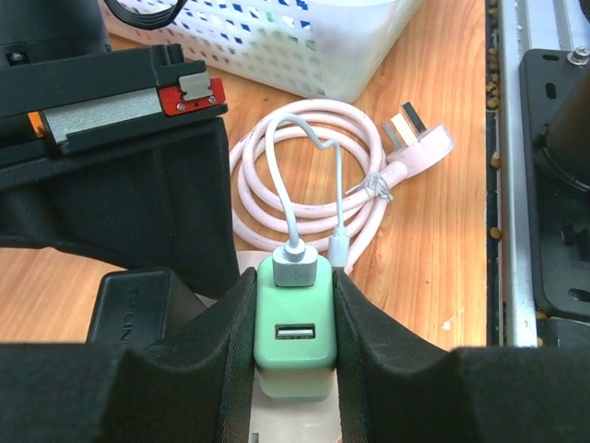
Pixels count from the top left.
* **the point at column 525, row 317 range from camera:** 0.195 m
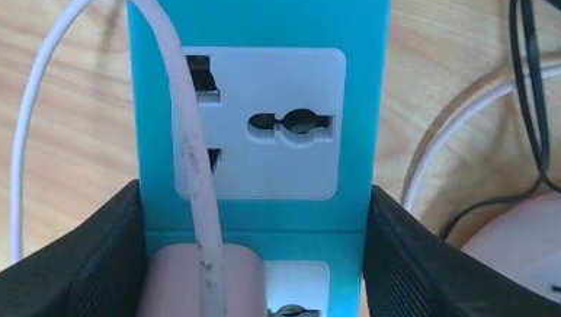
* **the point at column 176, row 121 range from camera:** 0.123 m
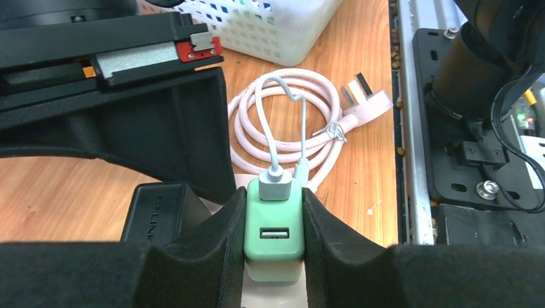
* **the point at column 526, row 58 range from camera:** 0.158 m
